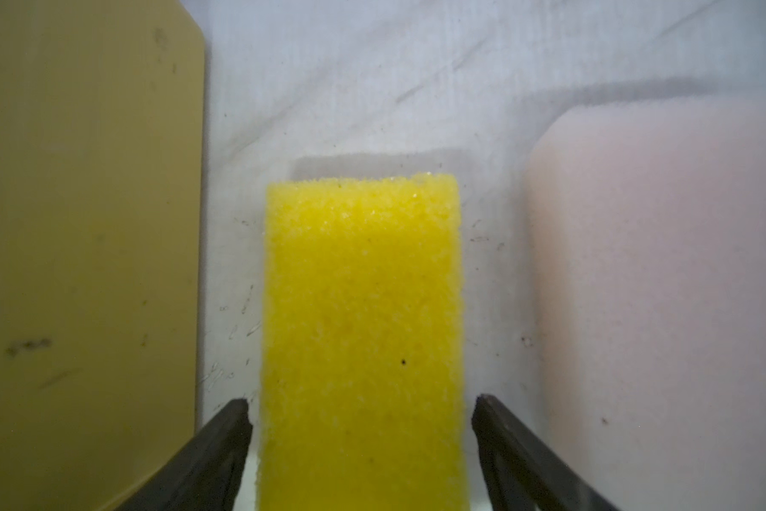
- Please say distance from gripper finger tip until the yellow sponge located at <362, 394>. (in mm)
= 8
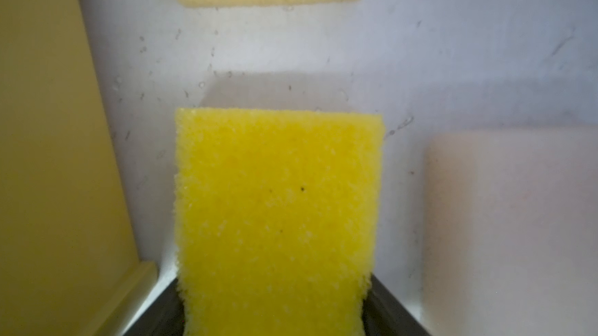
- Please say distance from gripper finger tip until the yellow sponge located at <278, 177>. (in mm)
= 47
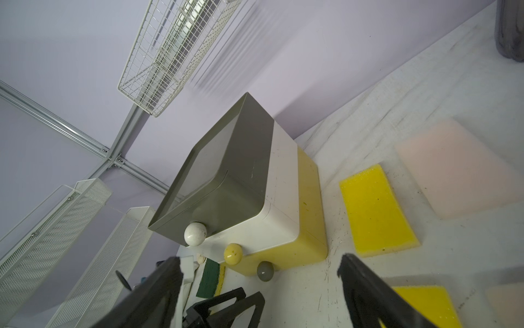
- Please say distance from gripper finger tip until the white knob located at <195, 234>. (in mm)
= 159
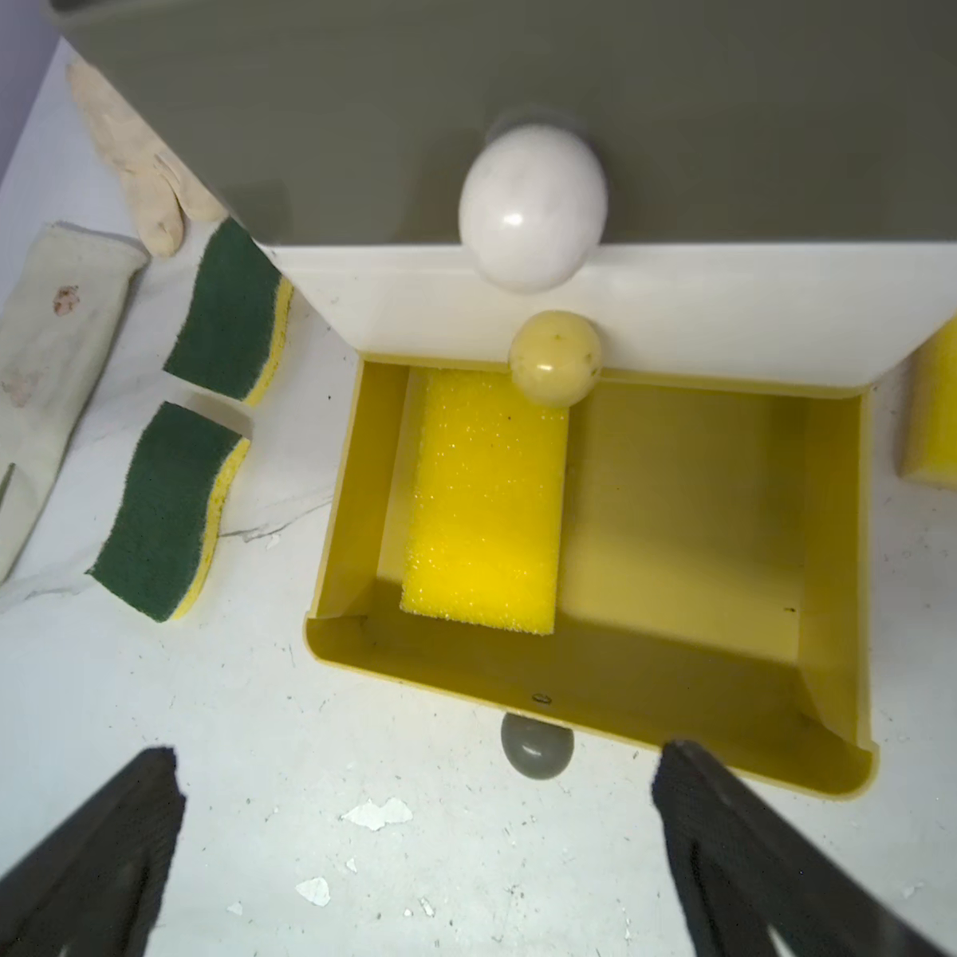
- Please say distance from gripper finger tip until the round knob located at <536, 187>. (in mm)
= 100
